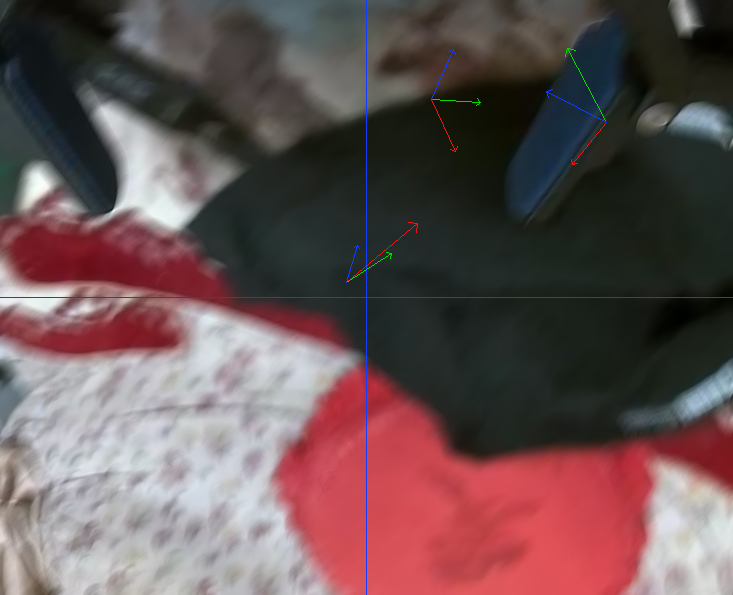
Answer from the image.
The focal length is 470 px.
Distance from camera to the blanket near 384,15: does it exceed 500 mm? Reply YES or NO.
NO
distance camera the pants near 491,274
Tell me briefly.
Around 325 mm.
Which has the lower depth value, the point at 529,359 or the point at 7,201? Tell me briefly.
The point at 7,201 is nearer the lens.
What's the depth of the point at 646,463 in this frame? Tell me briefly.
400 mm or so.
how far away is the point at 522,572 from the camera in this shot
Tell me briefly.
Looks like 387 mm.
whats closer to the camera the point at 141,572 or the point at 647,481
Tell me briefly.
It looks like the point at 647,481 is nearer.
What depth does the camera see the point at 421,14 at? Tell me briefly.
That's 240 mm.
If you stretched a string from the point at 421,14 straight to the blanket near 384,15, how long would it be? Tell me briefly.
It comes to 23 mm.
